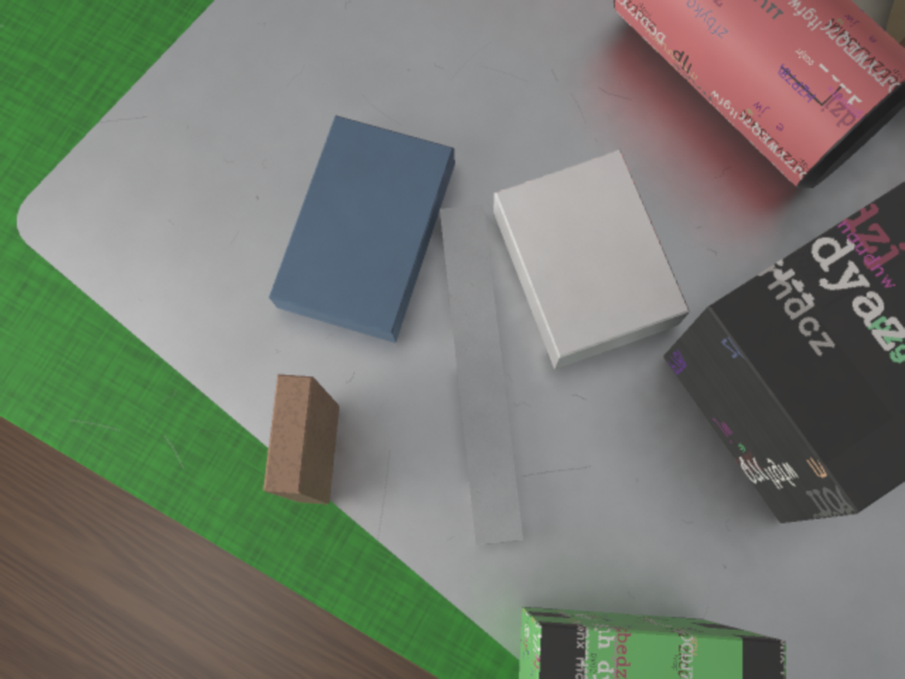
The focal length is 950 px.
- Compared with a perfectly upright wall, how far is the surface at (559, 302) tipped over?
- 90 deg
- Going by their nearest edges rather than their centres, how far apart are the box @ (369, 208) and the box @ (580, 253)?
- 23 mm
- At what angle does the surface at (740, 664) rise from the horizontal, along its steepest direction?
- 0 deg
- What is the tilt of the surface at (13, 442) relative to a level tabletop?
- 0 deg
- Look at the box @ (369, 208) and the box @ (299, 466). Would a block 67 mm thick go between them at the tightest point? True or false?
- false
